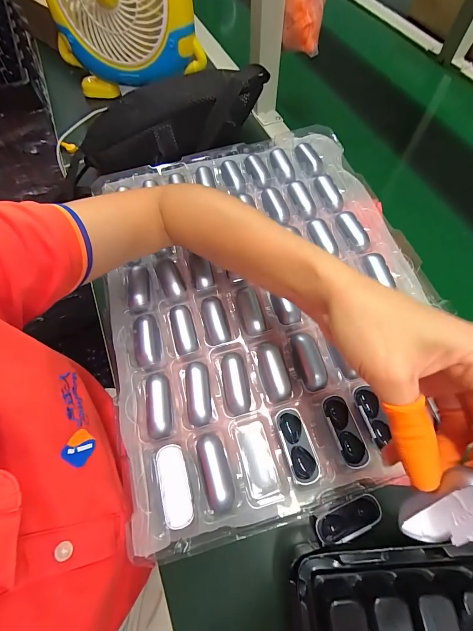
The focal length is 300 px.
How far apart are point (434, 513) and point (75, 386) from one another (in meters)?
0.25

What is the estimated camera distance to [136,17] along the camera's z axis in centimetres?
48.1

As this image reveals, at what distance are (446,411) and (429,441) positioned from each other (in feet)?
0.16

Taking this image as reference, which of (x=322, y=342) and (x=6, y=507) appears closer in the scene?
(x=6, y=507)

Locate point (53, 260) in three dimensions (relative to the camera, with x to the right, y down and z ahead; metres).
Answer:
(-0.135, -0.040, 0.219)

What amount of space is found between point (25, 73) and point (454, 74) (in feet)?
2.71

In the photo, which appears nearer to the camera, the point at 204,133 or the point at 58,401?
the point at 58,401

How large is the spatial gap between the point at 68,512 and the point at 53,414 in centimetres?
7.6

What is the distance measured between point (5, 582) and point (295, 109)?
0.89 metres

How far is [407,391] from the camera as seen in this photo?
0.14 m

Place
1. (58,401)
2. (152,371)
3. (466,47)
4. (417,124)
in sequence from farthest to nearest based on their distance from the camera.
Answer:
(417,124) > (466,47) > (152,371) > (58,401)

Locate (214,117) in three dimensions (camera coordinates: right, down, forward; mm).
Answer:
(-35, -307, 461)

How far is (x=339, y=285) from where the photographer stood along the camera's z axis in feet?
0.55

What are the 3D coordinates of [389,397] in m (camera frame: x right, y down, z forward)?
(0.074, 0.040, 0.143)

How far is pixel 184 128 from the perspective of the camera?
1.585 ft

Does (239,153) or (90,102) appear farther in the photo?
(90,102)

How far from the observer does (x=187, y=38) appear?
18.93 inches

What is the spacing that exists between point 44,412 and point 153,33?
0.61 metres

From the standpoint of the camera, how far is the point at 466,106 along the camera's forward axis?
2.084 feet

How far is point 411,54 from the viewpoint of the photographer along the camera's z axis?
666 mm

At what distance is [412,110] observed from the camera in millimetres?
720

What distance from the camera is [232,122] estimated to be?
1.565 ft

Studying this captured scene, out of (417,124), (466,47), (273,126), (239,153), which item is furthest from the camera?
(417,124)
